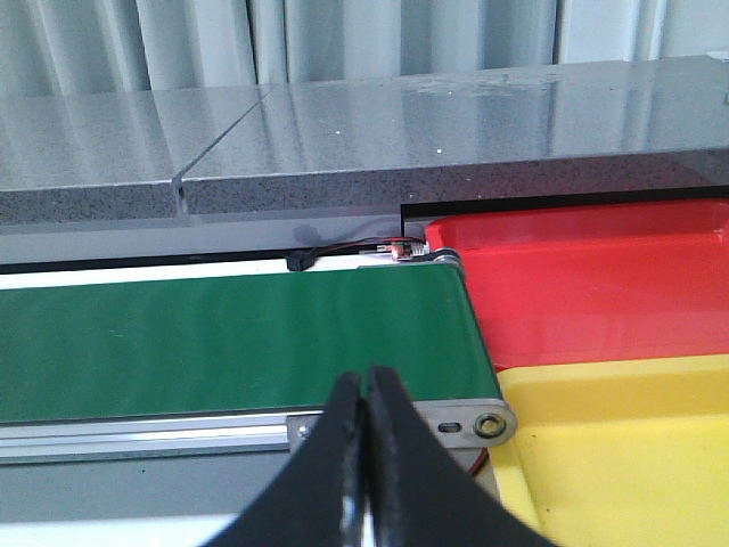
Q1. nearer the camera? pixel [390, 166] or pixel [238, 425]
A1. Pixel [238, 425].

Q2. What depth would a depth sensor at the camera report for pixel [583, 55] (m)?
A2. 1.038 m.

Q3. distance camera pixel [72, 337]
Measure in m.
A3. 0.349 m.

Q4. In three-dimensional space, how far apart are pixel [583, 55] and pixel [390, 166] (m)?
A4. 0.692 m.

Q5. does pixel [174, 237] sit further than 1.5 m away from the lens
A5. No.

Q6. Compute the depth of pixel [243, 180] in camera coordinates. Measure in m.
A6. 0.541 m.

